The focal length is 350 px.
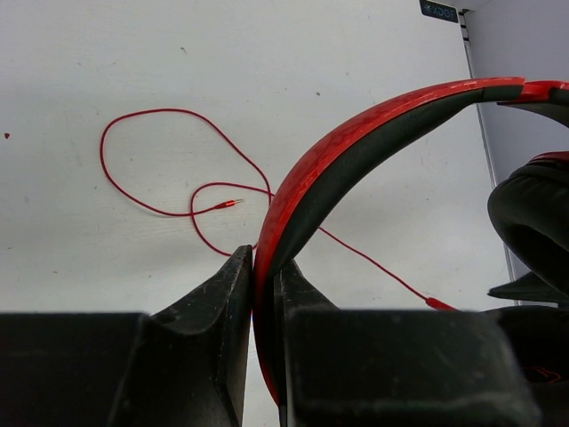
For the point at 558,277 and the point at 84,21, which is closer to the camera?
the point at 558,277

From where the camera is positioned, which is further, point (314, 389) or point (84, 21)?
point (84, 21)

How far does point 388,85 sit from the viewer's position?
1.988ft

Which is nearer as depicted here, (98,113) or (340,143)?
(340,143)

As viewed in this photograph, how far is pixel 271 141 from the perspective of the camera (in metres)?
0.494

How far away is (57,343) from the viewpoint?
0.036 m

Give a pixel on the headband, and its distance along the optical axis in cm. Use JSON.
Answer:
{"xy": [356, 143], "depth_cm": 10.7}

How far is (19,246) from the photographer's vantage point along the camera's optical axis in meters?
0.352

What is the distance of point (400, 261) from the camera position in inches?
22.42

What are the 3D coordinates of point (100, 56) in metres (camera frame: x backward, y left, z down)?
(-0.408, 0.210, -0.189)

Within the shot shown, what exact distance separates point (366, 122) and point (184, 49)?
0.422 m

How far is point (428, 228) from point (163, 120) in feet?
1.513

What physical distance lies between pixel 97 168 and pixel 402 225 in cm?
45.7

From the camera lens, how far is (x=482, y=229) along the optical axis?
66.9cm

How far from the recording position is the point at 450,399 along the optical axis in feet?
0.107

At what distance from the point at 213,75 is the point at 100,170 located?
0.638ft

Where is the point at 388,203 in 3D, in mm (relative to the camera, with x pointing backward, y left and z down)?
(-572, -181, -22)

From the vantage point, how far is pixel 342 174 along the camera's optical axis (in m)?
0.109
